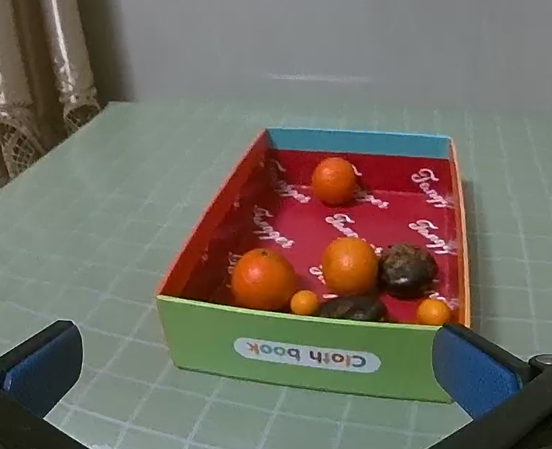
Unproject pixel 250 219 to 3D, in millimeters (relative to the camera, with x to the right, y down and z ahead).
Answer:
(-21, -4, 444)

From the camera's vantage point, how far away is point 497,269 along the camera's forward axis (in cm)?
37.8

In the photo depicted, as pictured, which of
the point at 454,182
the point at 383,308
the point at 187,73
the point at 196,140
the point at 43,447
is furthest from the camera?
the point at 187,73

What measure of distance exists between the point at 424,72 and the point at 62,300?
20.47 inches

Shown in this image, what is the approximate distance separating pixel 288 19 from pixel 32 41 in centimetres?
38.2

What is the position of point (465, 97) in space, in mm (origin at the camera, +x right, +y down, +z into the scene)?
(249, -164, 660)

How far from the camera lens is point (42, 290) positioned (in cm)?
38.8

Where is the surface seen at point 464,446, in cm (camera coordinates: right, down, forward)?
(2.7, 3.2, 6.9)

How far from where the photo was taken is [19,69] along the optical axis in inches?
27.52

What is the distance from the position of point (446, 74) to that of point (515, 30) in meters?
0.11

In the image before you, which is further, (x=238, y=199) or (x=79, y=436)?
(x=238, y=199)

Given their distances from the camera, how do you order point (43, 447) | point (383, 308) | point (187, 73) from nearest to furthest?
point (43, 447), point (383, 308), point (187, 73)

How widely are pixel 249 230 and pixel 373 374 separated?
0.19 meters

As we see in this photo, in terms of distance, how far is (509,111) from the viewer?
643mm

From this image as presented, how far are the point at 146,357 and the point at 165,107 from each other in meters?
0.47

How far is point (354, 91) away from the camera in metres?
0.71

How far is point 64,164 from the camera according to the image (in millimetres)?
589

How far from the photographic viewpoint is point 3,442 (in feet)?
0.22

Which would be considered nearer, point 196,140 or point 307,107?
point 196,140

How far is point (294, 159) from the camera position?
1.593 feet

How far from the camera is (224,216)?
390 mm

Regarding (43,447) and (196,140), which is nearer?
(43,447)

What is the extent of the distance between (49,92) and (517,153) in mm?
662
